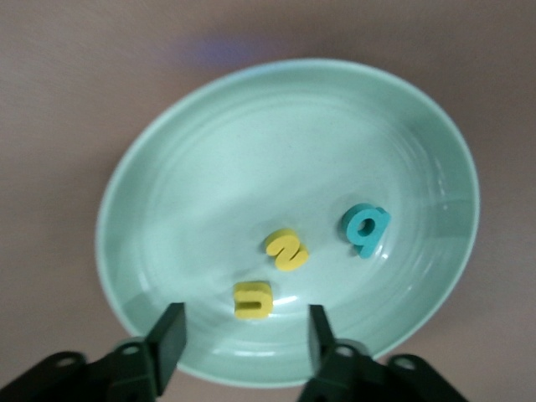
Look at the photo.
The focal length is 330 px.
fingertip offset to the green plate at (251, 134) ... Right: 0.1 in / up: 3.7 in / forward: 0.2 in.
